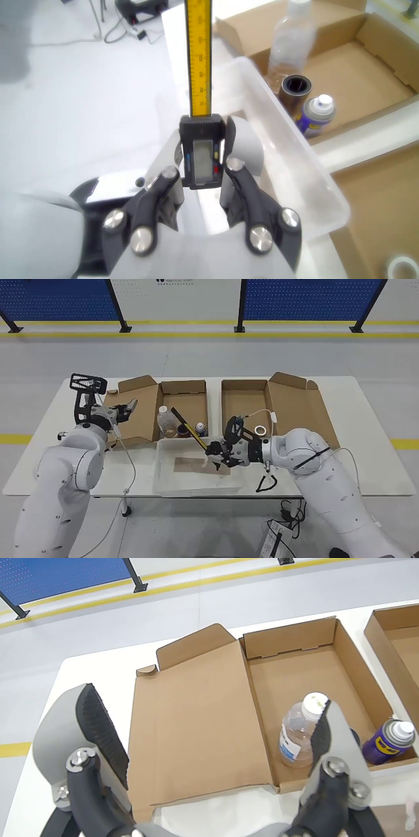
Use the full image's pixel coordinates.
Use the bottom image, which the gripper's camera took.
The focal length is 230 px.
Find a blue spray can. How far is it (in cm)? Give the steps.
Position in the image: (390, 740)
Edges: (377, 730), (401, 754)
Apparent size = sqrt((401 - 377)^2 + (754 - 730)^2) = 34 px
True size ≈ 4.5 cm
Depth = focal length * true size / apparent size = 230 * 4.5 / 34 = 30.4 cm
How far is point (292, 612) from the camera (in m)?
1.797
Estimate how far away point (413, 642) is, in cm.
49.6
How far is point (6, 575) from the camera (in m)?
2.143
